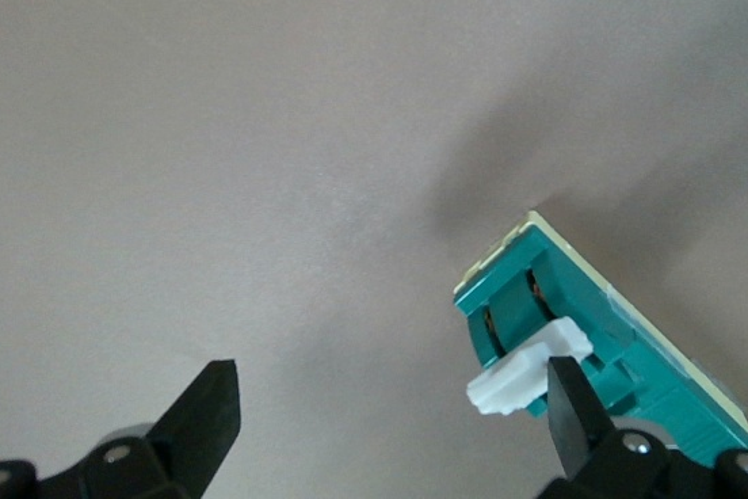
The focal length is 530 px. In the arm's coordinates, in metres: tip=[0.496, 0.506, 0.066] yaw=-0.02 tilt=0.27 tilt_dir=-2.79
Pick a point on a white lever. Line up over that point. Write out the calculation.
White lever: at (522, 374)
Spot straight below the gripper: (440, 280)
Gap right in the image ≈ 0.039 m
Gap up in the image ≈ -0.005 m
Image right, in the arm's axes = (cos(yaw), sin(yaw)) = (cos(-0.02), sin(-0.02)) = (1.000, -0.020)
Image up, in the arm's axes = (-sin(yaw), cos(yaw)) = (0.020, 1.000)
Move = gap right · image right + gap up · image up = 0.039 · (1.000, -0.020) + (-0.005) · (0.020, 1.000) = (0.039, -0.006) m
Target = tip + move = (0.496, 0.506) + (0.039, -0.006) = (0.535, 0.500) m
Distance to move = √(0.039² + (-0.006)²) = 0.039 m
Lined up to begin with (within 0.02 m)? 0.039 ≥ 0.02, so no
